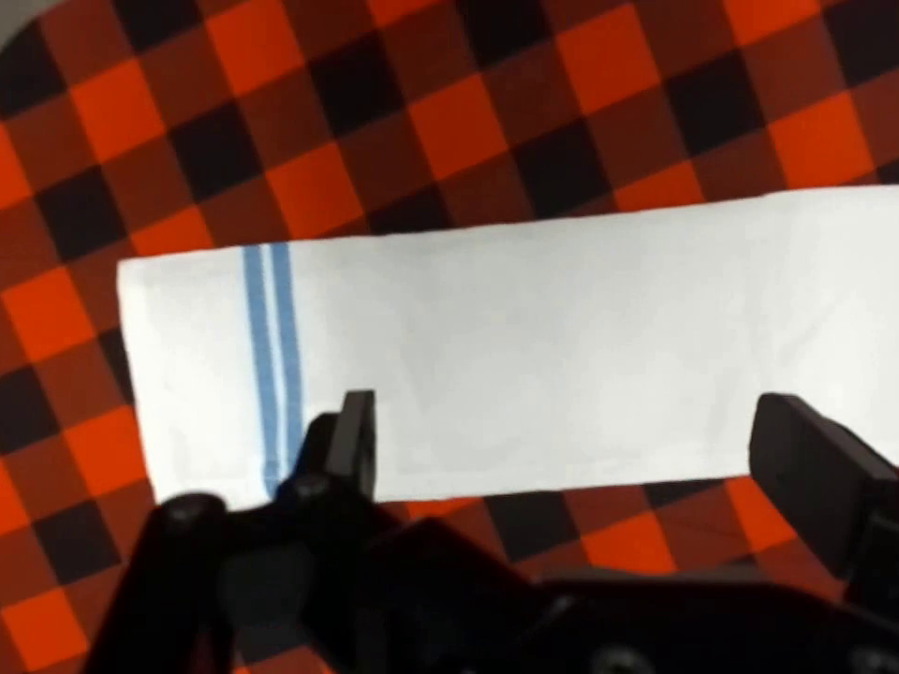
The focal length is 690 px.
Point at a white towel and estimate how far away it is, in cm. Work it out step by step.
Pixel: (562, 347)
Opposite edges: (572, 219), (591, 487)
Apparent span = √((591 − 572)² + (487 − 219)²) = 269 px
Actual span ≈ 14.1 cm
Distance = focal length × actual span ÷ apparent span = 690 × 14.1 ÷ 269 = 36.2 cm
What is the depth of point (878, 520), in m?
0.102
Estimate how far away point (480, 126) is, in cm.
34.8
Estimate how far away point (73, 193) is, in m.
0.364
